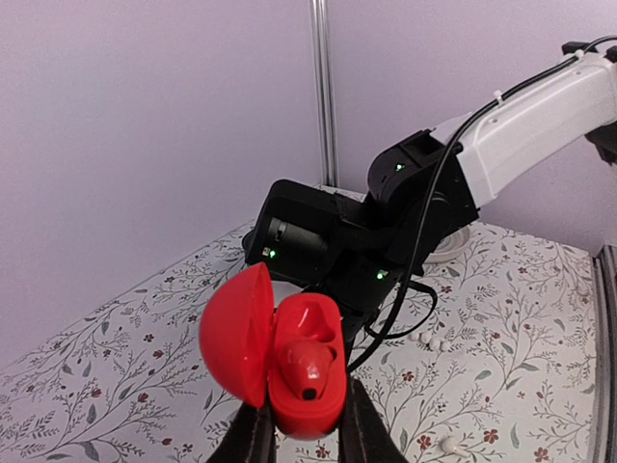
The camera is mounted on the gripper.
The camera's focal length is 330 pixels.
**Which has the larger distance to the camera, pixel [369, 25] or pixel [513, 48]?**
Pixel [369, 25]

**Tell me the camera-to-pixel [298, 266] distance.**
9.4 inches

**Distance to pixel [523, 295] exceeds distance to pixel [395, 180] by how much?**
8.6 inches

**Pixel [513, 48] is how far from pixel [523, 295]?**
18.3 inches

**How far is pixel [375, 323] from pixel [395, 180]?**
10.8 inches

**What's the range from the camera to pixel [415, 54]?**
24.8 inches

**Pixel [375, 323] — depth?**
17.0 inches

